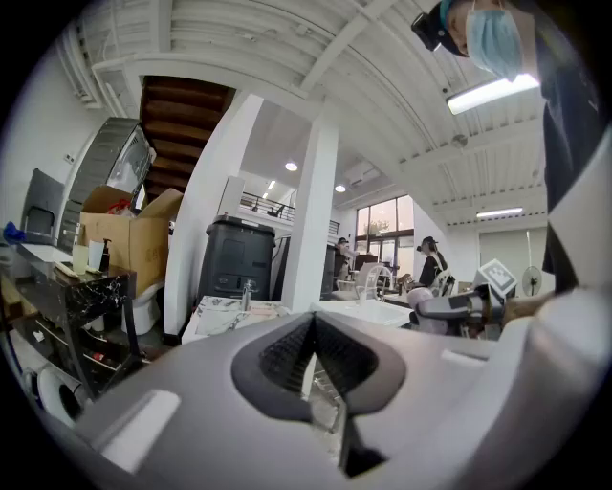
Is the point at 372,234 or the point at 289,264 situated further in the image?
the point at 372,234

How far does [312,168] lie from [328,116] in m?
0.712

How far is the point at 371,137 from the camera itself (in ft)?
4.907

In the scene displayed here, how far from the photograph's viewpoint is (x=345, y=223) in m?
6.523

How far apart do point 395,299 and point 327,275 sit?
988mm

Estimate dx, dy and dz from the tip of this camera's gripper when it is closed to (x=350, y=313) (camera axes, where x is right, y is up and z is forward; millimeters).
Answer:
(306, -460, 872)

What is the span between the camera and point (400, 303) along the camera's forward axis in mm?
1490

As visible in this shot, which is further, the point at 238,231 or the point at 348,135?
the point at 348,135

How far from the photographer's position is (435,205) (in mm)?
2675

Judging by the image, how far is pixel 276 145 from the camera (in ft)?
14.329

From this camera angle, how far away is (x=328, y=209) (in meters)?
1.080

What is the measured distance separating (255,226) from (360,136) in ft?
5.424

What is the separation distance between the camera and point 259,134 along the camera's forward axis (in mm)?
3920

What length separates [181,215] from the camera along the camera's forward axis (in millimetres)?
775

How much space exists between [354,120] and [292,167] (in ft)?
13.872

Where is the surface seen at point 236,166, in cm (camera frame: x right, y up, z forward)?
(-132.1, 145.0, 232.8)

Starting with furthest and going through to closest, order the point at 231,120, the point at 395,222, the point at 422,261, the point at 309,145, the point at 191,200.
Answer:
the point at 395,222 > the point at 422,261 > the point at 309,145 > the point at 231,120 > the point at 191,200

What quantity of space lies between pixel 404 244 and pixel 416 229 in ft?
2.492

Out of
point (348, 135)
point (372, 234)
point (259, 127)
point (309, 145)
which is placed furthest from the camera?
point (372, 234)

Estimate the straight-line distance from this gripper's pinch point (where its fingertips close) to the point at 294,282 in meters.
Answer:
0.879

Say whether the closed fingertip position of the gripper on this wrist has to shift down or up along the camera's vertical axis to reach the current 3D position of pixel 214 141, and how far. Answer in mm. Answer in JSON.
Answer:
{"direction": "up", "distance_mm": 858}

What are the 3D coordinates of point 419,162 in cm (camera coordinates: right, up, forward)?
(167.4, 123.3, 167.5)

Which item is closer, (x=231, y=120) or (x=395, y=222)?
(x=231, y=120)

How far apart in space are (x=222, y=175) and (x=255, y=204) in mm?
3719

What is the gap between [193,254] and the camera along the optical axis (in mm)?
1042

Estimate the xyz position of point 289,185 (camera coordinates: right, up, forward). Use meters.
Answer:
(-0.754, 2.389, 5.572)

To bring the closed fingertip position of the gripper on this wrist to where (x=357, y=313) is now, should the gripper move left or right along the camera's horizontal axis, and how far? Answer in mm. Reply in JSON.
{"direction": "right", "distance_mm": 369}
